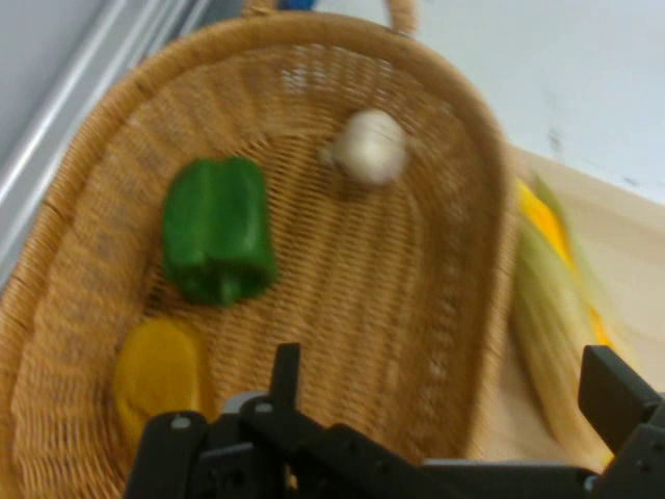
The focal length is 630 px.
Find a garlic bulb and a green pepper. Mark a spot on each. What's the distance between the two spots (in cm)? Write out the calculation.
Garlic bulb: pixel (370, 148), depth: about 39.2 cm
Green pepper: pixel (220, 262), depth: about 34.3 cm
Gap in the image plane: about 11.0 cm
Depth gap = 39.2 - 34.3 = 4.9 cm
Total distance = sqrt(gap in the image plane^2 + depth gap^2) = sqrt(11.0^2 + 4.9^2) = 12.0 cm
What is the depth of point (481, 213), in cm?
36.2
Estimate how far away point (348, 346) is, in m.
0.384
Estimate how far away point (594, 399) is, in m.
0.164
